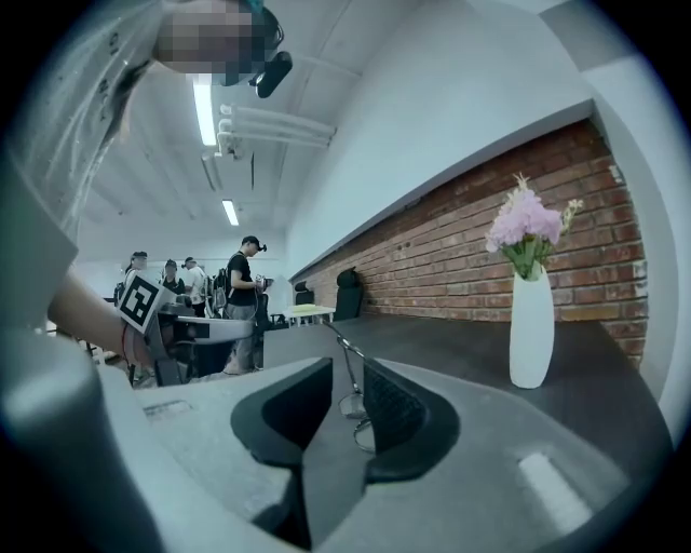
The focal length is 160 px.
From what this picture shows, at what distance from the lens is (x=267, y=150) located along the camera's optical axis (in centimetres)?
211.1

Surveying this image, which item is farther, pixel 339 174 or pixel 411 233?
pixel 339 174

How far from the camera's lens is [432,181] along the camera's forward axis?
0.68m

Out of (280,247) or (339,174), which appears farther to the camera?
(280,247)

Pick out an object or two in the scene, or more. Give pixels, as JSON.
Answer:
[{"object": "glasses", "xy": [352, 404]}]

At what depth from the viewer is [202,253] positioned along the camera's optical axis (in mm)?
3772

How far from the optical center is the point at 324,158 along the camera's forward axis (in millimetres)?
1928

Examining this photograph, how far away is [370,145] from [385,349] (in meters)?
1.37

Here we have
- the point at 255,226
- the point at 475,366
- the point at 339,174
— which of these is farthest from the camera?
the point at 255,226

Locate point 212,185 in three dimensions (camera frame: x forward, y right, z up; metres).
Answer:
(2.216, -2.416, 1.653)

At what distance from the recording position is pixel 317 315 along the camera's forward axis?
1.81 metres

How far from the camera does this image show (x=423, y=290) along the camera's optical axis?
0.88m

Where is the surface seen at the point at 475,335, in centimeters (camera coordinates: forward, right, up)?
(45.4, 44.2, -20.0)

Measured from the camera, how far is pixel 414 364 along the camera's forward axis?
1.149 ft

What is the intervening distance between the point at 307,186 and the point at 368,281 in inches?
89.29

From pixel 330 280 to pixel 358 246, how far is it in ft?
2.53

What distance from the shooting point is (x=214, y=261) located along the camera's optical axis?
12.769ft

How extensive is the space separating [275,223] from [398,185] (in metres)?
4.59
